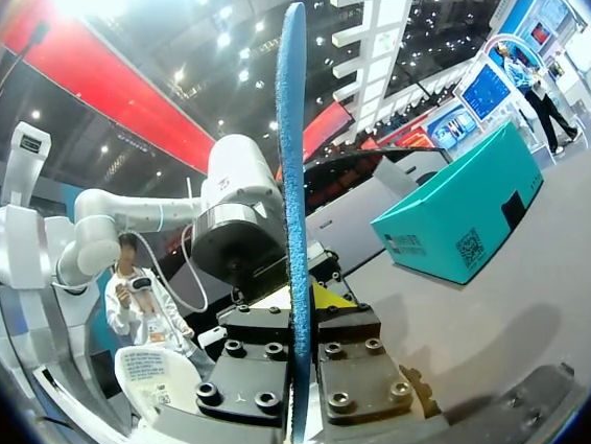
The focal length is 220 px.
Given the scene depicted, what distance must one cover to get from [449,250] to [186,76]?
579.6cm

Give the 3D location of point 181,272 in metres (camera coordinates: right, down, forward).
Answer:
(-1.608, 0.728, 2.777)

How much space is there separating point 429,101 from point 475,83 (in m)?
2.276

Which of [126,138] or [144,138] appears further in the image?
[144,138]

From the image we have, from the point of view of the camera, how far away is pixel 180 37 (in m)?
3.110

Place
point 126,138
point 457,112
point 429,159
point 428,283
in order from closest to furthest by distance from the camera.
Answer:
point 428,283
point 429,159
point 126,138
point 457,112

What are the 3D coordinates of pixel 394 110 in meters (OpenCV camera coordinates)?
(3.337, -3.743, 6.271)

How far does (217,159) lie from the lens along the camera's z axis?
0.314 meters

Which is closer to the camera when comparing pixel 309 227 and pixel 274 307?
pixel 274 307

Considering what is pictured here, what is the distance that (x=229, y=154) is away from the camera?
0.307 metres

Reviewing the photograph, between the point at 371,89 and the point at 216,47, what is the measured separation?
16.142ft

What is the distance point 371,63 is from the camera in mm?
5109

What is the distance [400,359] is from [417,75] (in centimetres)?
847.0

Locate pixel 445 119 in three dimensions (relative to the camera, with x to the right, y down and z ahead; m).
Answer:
(4.922, -3.276, 5.472)

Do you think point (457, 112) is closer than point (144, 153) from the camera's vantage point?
No

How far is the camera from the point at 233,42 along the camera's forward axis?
3765mm

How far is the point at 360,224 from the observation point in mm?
2481

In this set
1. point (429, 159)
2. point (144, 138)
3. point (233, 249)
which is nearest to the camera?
point (233, 249)

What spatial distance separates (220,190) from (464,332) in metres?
0.319

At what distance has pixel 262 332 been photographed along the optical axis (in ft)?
0.244

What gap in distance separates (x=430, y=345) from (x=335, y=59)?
263.17 inches

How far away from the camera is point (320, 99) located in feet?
19.628

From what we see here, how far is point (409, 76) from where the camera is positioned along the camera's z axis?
220.61 inches
